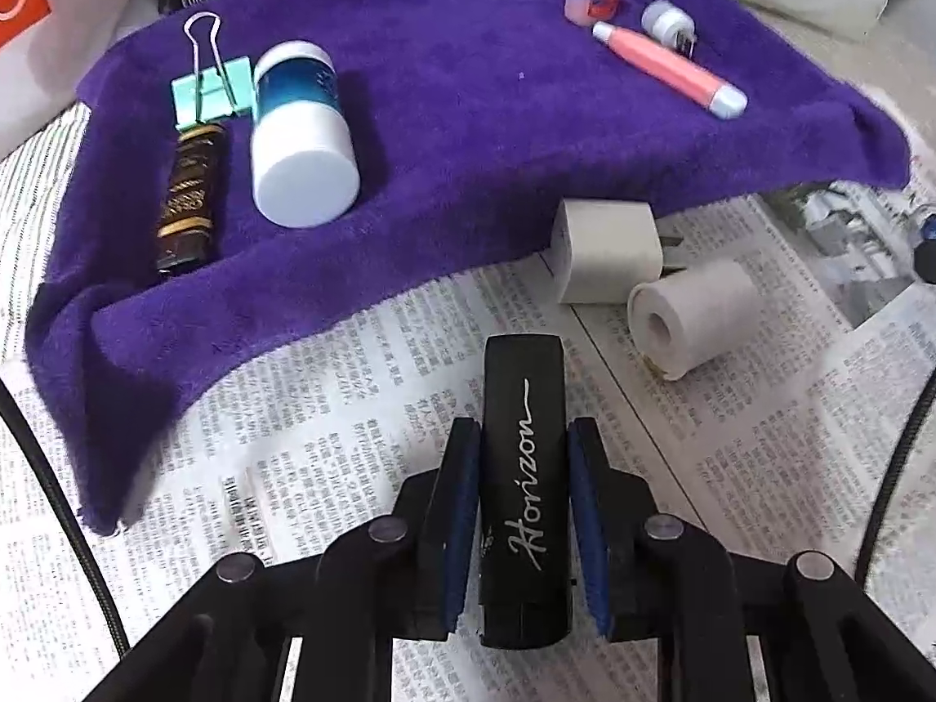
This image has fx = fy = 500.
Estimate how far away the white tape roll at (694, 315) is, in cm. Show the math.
True size: about 2.7 cm
Opposite edges: (677, 271), (713, 359)
Apparent size = sqrt((713 - 677)^2 + (359 - 271)^2) = 95 px
Distance from the camera = focal length * true size / apparent size = 500 * 2.7 / 95 = 14.2 cm
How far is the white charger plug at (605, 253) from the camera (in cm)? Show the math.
True size: about 3.2 cm
Opposite edges: (605, 304), (607, 200)
Apparent size = sqrt((607 - 605)^2 + (304 - 200)^2) = 104 px
Distance from the camera = focal length * true size / apparent size = 500 * 3.2 / 104 = 15.4 cm
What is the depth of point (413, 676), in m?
0.101
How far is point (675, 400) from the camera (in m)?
0.147
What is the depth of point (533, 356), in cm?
12.9
